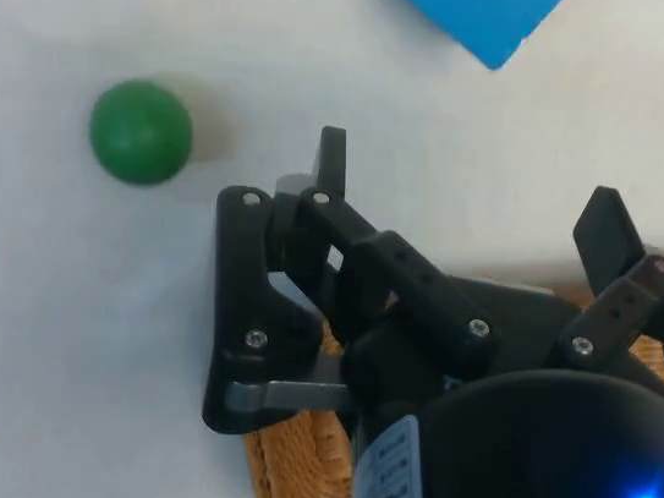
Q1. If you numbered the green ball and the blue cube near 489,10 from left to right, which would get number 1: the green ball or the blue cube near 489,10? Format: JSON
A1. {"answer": "the green ball"}

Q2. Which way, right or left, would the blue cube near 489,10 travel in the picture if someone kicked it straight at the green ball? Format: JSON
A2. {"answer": "left"}

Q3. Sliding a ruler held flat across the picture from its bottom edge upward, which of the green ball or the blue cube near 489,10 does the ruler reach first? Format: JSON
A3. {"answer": "the green ball"}

